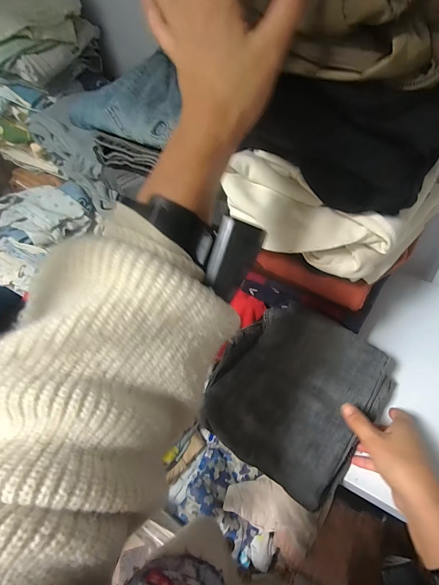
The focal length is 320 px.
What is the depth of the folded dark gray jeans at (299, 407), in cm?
43.2
